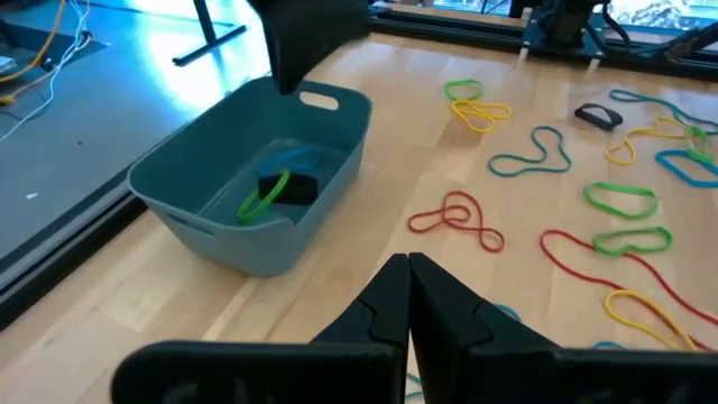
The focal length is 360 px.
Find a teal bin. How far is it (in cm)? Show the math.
Location: (193, 178)
Edges: (198, 117), (330, 209)
Size in the image = √((330 - 198)² + (209 - 117)²) = 161 px
Real size ≈ 15.1 cm
Distance = focal length × real size / size in the image = 360 × 15.1 / 161 = 33.8 cm
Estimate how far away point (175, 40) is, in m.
2.931
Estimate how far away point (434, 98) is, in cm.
52.0
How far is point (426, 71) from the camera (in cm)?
58.2
